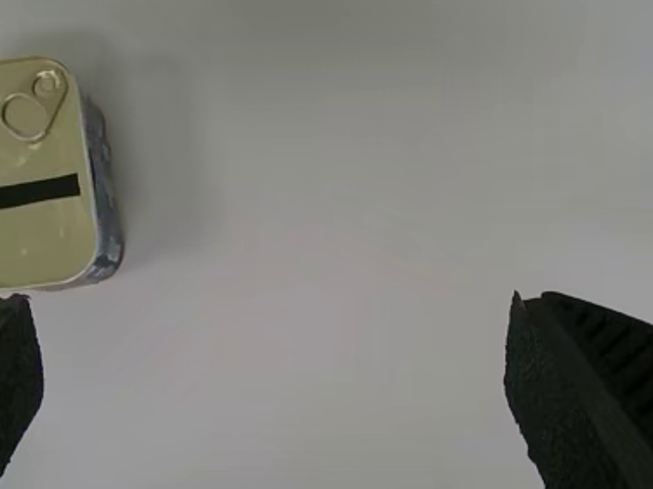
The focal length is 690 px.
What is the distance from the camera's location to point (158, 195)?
335 millimetres

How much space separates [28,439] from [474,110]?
270mm

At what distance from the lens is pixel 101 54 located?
342 millimetres

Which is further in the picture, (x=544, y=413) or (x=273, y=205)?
(x=273, y=205)

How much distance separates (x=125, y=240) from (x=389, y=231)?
12.9 cm

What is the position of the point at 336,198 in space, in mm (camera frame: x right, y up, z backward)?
(5, 22, -336)

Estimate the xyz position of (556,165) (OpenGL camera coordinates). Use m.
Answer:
(0.114, 0.039, -0.340)

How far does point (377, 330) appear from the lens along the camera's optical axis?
329 mm

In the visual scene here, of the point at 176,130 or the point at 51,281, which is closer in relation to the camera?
the point at 51,281

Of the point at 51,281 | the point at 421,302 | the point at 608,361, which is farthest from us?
the point at 421,302

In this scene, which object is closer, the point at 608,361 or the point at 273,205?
the point at 608,361

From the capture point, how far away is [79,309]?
12.89 inches

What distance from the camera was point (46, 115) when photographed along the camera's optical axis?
289 millimetres

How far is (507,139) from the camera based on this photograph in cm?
34.1

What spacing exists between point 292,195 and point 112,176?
0.288ft

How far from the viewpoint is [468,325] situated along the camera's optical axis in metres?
0.330

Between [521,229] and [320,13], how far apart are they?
0.148 m

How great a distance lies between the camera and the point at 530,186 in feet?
1.112

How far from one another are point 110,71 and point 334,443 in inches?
8.39

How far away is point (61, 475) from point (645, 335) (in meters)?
0.296

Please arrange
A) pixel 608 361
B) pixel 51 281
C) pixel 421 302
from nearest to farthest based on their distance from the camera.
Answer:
pixel 608 361 → pixel 51 281 → pixel 421 302

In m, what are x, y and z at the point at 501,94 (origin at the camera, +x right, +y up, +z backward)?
(0.087, 0.075, -0.344)

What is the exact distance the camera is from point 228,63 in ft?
1.125
